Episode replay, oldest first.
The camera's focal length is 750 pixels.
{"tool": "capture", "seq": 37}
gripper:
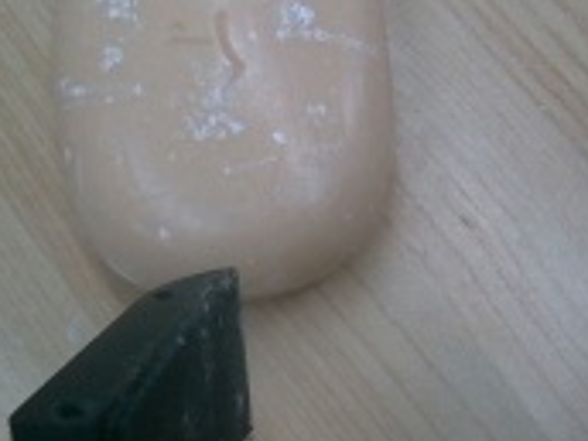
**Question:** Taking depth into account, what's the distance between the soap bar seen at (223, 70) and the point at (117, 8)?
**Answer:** 22 mm.

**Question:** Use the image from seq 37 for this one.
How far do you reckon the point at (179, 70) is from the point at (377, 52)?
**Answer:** 33 mm.

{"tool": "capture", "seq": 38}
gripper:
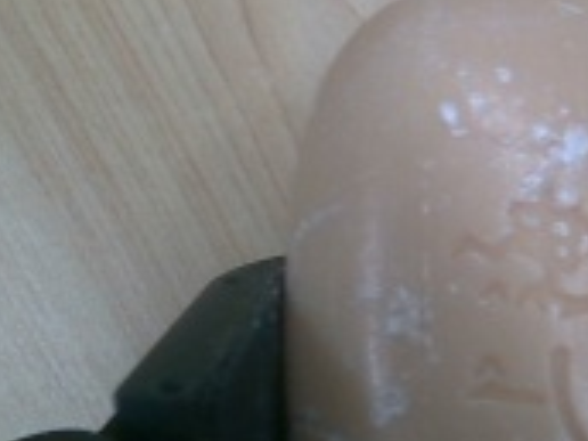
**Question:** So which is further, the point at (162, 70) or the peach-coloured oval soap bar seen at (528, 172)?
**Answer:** The point at (162, 70).

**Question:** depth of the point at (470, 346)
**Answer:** 67 mm.

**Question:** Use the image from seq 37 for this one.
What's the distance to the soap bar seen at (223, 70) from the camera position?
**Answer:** 126 mm.

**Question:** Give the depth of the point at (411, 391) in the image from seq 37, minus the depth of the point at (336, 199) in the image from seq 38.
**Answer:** 52 mm.

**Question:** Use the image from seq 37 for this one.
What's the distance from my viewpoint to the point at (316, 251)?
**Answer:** 124 mm.

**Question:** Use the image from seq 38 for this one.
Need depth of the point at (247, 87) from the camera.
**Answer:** 117 mm.

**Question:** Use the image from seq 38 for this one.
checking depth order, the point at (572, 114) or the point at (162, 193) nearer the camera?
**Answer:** The point at (572, 114).

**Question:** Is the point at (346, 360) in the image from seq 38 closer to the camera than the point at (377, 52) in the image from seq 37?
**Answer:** Yes.

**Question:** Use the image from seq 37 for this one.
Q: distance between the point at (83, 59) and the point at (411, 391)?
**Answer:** 78 mm.

